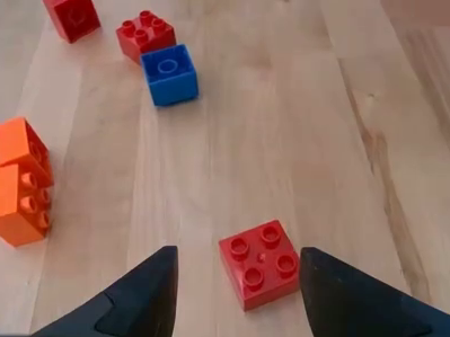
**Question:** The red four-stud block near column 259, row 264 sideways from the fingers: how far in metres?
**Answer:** Looks like 0.015 metres right.

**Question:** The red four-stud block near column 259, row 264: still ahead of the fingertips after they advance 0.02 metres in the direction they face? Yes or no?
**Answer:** yes

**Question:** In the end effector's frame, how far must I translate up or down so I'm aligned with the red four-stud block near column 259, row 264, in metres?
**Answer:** It's 0.028 metres down.

